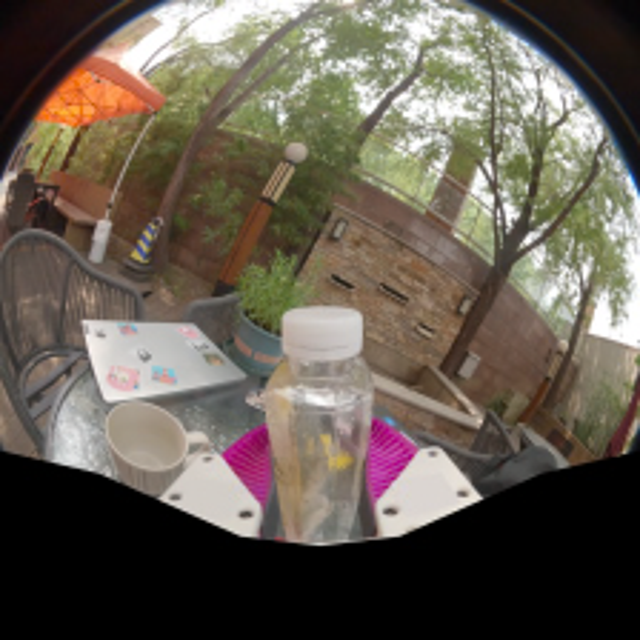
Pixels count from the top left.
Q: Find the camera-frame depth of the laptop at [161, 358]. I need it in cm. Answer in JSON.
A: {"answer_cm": 41.7}
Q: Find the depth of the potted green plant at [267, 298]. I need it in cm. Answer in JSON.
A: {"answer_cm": 55.3}
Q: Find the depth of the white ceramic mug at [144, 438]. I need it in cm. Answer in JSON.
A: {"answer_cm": 21.3}
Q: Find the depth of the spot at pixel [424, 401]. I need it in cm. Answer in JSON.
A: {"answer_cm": 195.5}
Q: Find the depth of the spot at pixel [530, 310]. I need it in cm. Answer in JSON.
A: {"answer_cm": 343.8}
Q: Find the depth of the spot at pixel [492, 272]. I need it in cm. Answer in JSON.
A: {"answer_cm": 337.3}
